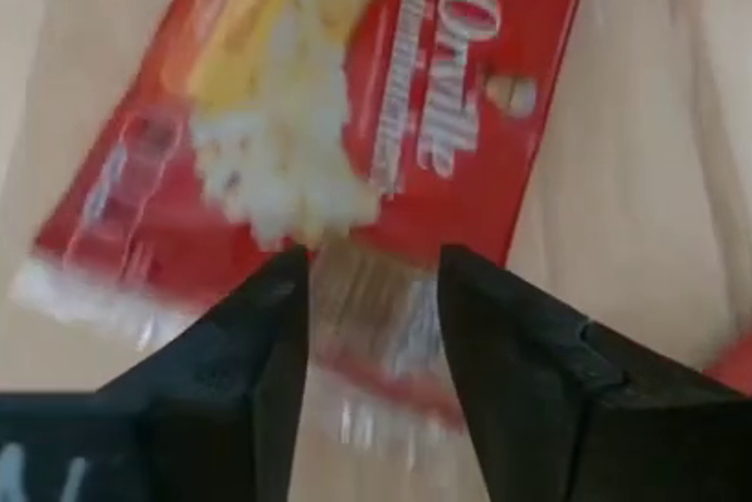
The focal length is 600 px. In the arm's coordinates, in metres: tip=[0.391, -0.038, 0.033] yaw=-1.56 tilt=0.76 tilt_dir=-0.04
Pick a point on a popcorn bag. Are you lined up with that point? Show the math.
Popcorn bag: at (326, 124)
Spot straight below the gripper: (363, 312)
Gap right in the picture: about -0.010 m
Gap up in the picture: about 0.044 m
Picture right, in the arm's axes = (cos(yaw), sin(yaw)) = (cos(-1.56), sin(-1.56)) = (0.011, -1.000)
Picture up, in the arm's axes = (-sin(yaw), cos(yaw)) = (1.000, 0.011)
Move = gap right * picture right + gap up * picture up = -0.010 * (0.011, -1.000) + 0.044 * (1.000, 0.011) = (0.044, 0.010) m
Goal = tip + move = (0.391, -0.038) + (0.044, 0.010) = (0.435, -0.028) m
Length of the move = sqrt(0.044^2 + 0.010^2) = 0.045 m
Lined up (within 0.02 m)? 0.045 >= 0.02, so no
